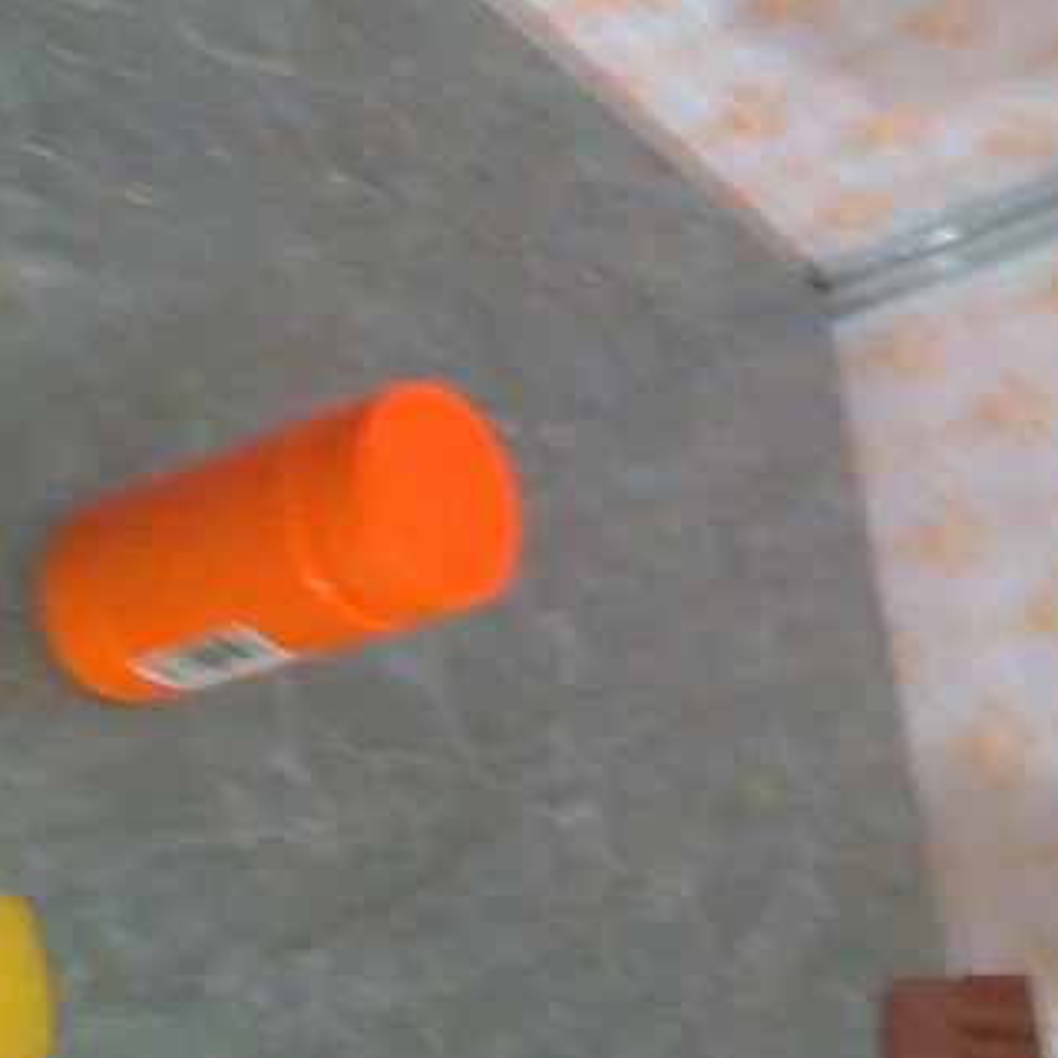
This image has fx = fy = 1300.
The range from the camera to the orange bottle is 264 mm.
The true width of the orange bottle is 49 mm.
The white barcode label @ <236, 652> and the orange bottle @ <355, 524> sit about 54 mm from each other.
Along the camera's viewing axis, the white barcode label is 293 mm out.
